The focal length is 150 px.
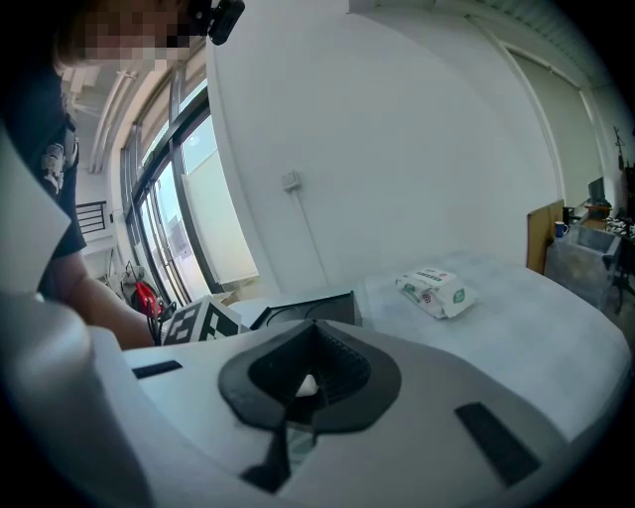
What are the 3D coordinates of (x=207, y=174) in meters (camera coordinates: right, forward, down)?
(-1.057, 1.159, -0.741)

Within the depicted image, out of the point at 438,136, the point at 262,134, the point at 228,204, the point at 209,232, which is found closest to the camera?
the point at 438,136

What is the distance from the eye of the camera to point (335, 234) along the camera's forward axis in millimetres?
712

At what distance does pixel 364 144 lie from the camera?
0.58 meters

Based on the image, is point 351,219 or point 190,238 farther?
point 190,238

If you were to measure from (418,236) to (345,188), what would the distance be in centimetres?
40.9

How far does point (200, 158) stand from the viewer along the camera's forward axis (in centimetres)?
114.5

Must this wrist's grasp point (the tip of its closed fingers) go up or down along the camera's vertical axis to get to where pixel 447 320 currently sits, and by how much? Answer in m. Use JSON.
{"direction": "down", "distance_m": 0.082}

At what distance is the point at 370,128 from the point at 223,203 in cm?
126.1

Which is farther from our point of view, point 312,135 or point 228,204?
point 228,204

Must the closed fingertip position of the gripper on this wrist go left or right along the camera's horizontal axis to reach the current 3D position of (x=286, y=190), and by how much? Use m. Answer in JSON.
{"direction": "left", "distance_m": 0.150}

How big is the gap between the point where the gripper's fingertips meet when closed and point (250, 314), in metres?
0.57

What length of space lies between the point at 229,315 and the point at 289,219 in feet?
2.07

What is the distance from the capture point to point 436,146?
1.649ft

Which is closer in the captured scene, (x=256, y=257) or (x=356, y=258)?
(x=356, y=258)

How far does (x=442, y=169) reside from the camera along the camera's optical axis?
1.720ft

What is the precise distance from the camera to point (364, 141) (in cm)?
57.6

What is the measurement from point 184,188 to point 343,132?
1.71 meters

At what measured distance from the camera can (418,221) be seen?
61.1 centimetres

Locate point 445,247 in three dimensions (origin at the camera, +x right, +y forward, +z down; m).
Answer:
(0.629, 0.604, -0.017)

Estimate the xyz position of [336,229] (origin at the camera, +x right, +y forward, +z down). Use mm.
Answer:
(91, 705, -102)

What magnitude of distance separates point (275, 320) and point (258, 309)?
0.995ft

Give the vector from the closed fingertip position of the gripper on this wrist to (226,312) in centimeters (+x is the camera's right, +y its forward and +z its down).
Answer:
(-10.2, 5.0, 2.0)

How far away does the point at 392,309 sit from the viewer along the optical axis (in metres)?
0.33

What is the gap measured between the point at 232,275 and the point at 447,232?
169.6 centimetres

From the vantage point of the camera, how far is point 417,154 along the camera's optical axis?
0.54 m

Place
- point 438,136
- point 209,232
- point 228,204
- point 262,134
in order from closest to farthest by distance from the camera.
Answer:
1. point 438,136
2. point 262,134
3. point 228,204
4. point 209,232
